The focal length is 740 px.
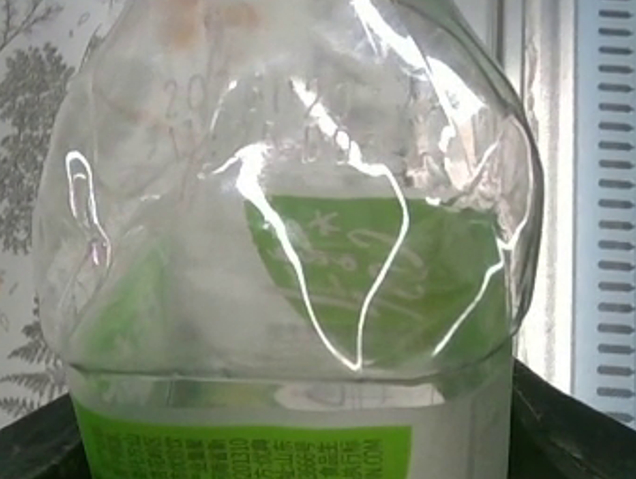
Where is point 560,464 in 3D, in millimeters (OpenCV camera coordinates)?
(26, 24, 78)

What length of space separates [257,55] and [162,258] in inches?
0.85

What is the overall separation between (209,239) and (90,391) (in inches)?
0.84

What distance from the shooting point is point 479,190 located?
68 millimetres

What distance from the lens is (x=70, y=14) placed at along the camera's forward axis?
16.59 inches

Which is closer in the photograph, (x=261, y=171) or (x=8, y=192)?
(x=261, y=171)

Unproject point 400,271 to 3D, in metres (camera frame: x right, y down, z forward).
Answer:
(0.007, 0.003, 0.066)

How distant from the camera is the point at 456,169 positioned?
2.66 inches

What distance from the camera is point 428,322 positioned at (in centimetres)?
6.7

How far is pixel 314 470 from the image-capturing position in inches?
2.79

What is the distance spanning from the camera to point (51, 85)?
1.355ft

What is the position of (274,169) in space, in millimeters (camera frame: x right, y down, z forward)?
(-4, -6, 68)

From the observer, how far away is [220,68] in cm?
7.1

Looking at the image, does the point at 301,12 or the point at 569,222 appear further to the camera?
the point at 569,222

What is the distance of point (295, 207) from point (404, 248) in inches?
0.42

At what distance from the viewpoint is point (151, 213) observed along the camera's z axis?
0.239 feet

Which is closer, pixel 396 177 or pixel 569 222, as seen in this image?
pixel 396 177

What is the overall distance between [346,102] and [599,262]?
13.88 inches

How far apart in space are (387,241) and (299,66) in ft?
0.060

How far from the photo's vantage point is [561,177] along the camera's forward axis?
1.304ft
